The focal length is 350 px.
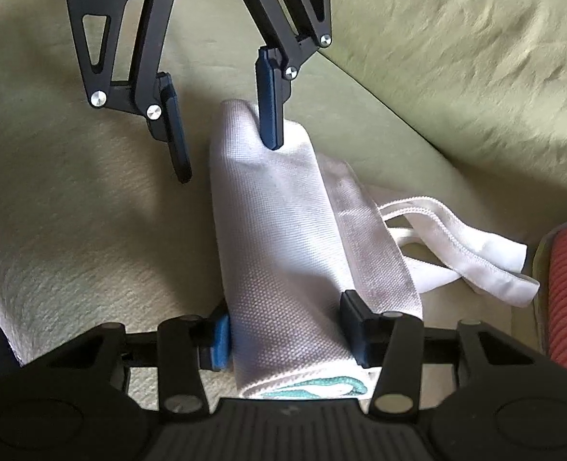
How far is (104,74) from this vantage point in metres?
0.12

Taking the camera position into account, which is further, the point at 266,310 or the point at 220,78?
the point at 220,78

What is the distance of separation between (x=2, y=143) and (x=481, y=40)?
22.96 inches

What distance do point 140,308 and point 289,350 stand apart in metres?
0.08

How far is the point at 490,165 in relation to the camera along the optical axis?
51.0cm

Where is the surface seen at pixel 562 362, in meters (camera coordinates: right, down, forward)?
(0.306, 0.148, 0.290)

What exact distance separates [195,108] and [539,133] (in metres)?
0.50

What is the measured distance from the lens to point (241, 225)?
15.2 centimetres

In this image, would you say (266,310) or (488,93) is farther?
(488,93)

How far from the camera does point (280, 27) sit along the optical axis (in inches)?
5.99

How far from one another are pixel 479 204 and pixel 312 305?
19.28 inches

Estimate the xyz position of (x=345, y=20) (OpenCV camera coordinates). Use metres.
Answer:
(0.101, -0.340, 0.507)

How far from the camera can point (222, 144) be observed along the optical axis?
0.18 meters

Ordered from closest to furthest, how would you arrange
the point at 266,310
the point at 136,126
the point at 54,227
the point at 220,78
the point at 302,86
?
the point at 266,310 < the point at 54,227 < the point at 136,126 < the point at 220,78 < the point at 302,86

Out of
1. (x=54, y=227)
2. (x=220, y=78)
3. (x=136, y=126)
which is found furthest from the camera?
(x=220, y=78)

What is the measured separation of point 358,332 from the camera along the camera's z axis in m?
0.11

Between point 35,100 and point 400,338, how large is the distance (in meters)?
0.25

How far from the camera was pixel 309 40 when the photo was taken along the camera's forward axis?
166 mm

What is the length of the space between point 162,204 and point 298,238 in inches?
3.55

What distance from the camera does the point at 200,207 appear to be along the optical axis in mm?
210

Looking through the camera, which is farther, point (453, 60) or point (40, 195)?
point (453, 60)

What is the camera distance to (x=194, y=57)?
1.020 ft

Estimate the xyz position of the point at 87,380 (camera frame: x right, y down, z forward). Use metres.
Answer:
(-0.037, 0.029, 0.057)
